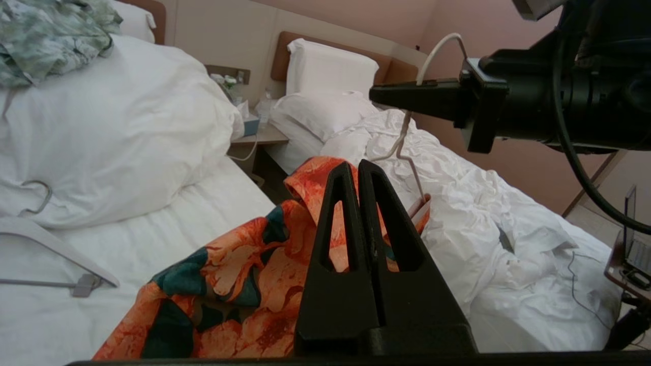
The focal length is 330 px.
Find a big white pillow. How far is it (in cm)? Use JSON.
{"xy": [326, 111], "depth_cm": 174.7}
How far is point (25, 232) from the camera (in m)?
0.70
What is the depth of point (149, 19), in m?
1.35
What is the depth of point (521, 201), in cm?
158.2
